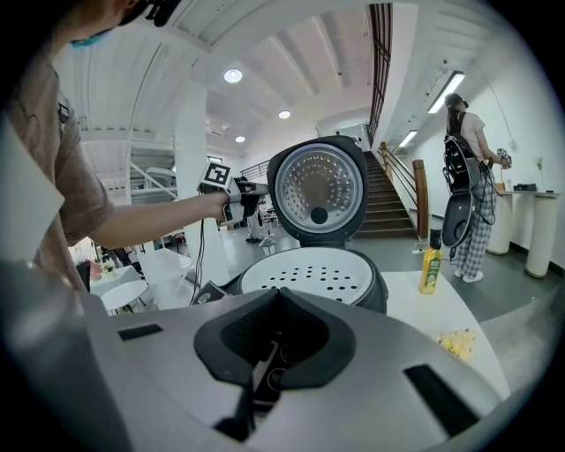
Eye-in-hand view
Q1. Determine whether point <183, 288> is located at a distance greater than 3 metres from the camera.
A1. no

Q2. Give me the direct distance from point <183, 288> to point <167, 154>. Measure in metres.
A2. 1.777

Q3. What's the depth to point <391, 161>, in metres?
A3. 2.660

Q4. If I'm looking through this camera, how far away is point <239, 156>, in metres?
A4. 7.949

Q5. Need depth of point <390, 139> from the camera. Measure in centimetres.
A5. 286.1

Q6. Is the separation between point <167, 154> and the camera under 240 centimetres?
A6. yes

